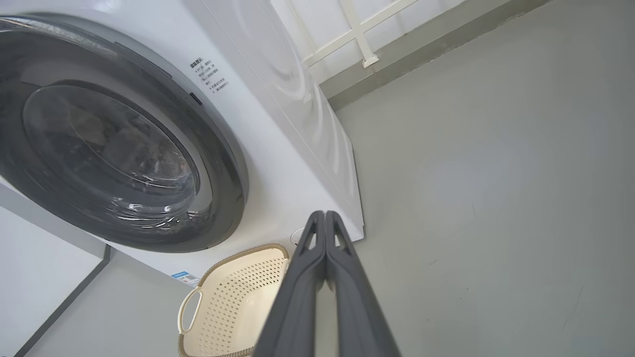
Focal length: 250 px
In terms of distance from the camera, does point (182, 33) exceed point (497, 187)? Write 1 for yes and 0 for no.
0
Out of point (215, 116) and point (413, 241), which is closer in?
point (215, 116)
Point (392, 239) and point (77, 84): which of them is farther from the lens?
point (392, 239)
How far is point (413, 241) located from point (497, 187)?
19.6 cm
